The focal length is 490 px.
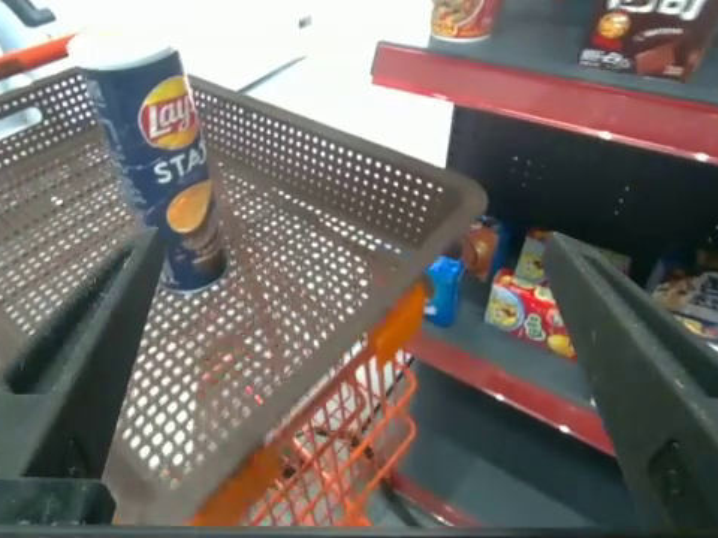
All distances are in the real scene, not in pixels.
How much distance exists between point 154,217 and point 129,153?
0.053 metres

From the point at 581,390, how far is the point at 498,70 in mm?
447

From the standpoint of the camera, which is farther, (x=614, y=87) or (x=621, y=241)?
(x=621, y=241)

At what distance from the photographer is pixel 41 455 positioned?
0.221ft

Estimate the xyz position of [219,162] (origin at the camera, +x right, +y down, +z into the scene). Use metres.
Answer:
(-0.157, -0.120, 0.547)

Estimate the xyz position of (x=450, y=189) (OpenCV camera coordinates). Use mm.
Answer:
(75, -65, 413)

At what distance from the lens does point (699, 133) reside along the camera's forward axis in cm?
42.5

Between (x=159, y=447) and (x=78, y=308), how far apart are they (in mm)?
261

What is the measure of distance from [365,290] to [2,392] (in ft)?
1.134

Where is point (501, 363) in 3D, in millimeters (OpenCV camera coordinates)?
(204, 137, 725)

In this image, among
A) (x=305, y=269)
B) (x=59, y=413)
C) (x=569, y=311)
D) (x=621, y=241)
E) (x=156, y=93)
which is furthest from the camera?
(x=621, y=241)

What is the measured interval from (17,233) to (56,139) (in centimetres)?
15.1

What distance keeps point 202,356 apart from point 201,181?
132 millimetres

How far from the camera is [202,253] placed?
1.261 feet

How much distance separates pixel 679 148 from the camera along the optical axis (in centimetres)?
43.1

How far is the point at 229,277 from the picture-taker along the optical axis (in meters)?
0.423

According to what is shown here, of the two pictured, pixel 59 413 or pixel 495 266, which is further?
pixel 495 266

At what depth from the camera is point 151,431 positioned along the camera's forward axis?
0.326 meters

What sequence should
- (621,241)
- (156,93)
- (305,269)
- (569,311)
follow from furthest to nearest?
(621,241) → (305,269) → (156,93) → (569,311)

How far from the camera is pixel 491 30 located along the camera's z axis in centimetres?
52.0

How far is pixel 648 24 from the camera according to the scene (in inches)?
16.68

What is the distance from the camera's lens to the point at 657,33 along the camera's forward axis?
42.6 centimetres

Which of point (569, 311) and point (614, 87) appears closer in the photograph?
point (569, 311)
